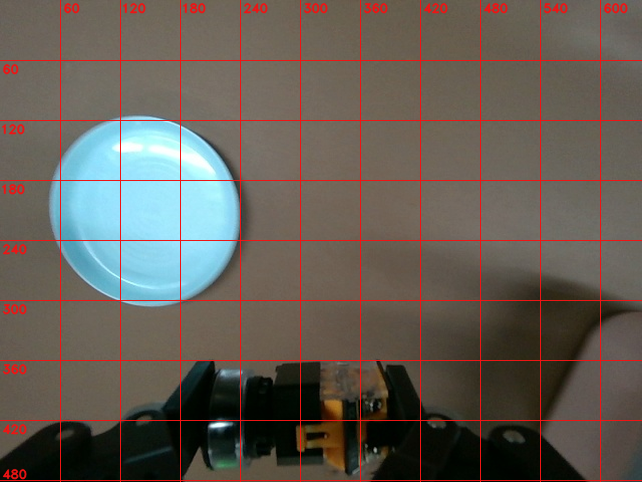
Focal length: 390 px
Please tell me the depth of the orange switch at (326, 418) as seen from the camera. 5.2in
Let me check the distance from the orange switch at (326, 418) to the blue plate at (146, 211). 12.9in
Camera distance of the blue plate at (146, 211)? 15.3in
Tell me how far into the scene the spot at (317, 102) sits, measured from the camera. 15.0in
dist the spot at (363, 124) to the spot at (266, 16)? 5.5in
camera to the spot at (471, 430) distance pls 16.6in
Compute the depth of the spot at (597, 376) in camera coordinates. 14.5in
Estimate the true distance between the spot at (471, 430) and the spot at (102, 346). 16.1in
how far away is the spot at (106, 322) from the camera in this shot 16.1in
